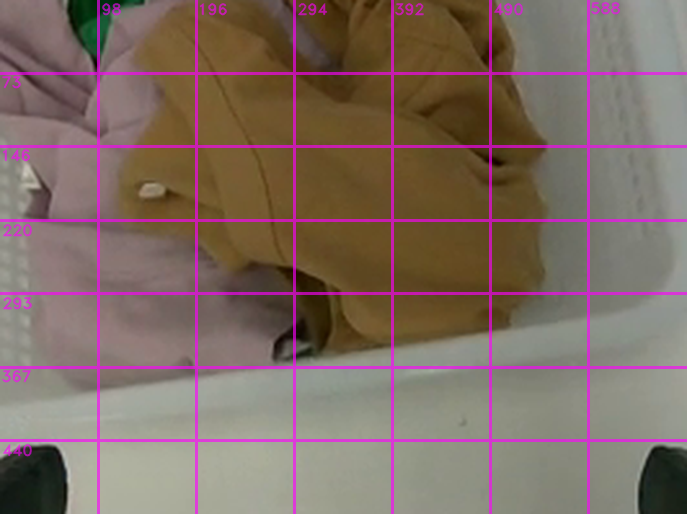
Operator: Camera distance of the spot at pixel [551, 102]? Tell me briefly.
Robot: 518 mm or so.
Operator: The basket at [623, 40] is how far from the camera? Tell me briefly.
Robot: Somewhere near 437 mm.
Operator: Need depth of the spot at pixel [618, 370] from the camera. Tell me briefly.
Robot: Estimated at 478 mm.
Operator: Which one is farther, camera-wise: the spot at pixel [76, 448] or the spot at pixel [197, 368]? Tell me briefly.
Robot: The spot at pixel [76, 448] is the farther one.
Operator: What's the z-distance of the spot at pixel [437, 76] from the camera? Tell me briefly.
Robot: Looks like 427 mm.
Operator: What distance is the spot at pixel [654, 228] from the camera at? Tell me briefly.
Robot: Around 413 mm.
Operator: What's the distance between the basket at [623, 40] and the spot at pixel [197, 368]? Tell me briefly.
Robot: Roughly 227 mm.
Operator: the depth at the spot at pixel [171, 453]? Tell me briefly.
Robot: Maybe 499 mm.
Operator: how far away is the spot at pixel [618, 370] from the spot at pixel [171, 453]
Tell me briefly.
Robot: I'd say 222 mm.
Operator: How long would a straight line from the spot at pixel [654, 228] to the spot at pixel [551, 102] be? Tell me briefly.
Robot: Roughly 127 mm in a straight line.
